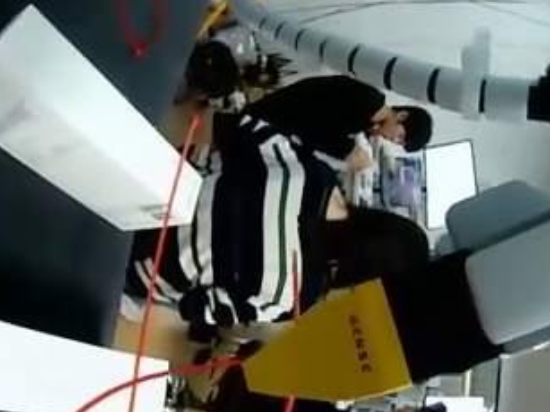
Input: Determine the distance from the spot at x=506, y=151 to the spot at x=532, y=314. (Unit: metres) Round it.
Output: Approx. 4.04 m.
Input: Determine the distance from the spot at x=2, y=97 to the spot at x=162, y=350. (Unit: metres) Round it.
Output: Approx. 1.58 m.
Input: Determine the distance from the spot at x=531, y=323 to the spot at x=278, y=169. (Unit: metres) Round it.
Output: Approx. 0.78 m.
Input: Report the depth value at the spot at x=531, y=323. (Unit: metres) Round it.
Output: Approx. 0.06 m.
